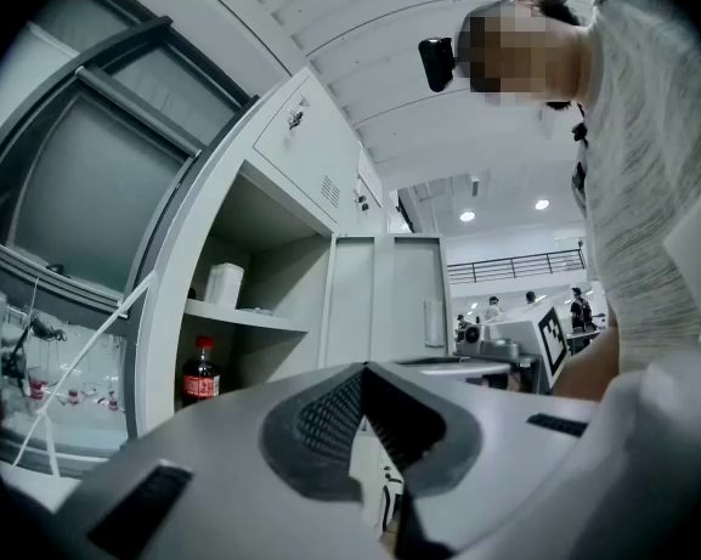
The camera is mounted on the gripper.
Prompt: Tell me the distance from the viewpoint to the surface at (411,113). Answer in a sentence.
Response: The surface at (411,113) is at a depth of 128.4 cm.

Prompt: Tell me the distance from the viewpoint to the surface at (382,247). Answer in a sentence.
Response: The surface at (382,247) is at a depth of 38.9 cm.

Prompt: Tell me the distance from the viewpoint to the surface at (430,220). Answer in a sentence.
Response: The surface at (430,220) is at a depth of 512.1 cm.

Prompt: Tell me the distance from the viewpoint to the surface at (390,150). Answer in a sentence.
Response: The surface at (390,150) is at a depth of 170.1 cm.

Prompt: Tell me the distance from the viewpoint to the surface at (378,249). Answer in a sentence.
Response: The surface at (378,249) is at a depth of 38.9 cm.

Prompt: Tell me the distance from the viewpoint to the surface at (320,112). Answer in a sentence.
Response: The surface at (320,112) is at a depth of 40.3 cm.

